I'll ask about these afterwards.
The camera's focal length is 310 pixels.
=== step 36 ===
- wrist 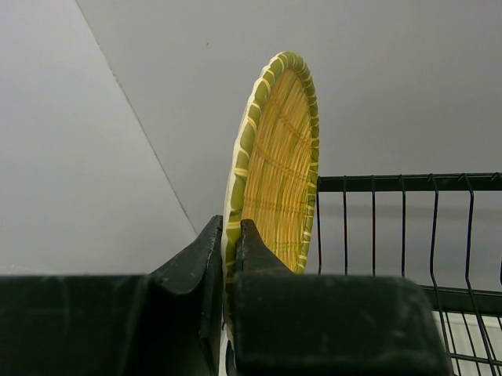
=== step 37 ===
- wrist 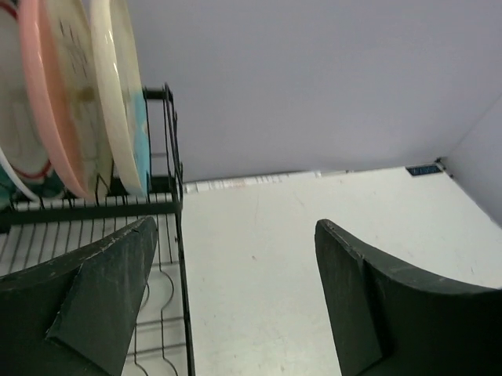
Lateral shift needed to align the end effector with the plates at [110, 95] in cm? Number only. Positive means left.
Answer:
9.4
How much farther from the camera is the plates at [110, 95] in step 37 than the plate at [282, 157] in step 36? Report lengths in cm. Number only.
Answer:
3.3
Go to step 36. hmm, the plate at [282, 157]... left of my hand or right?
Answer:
right
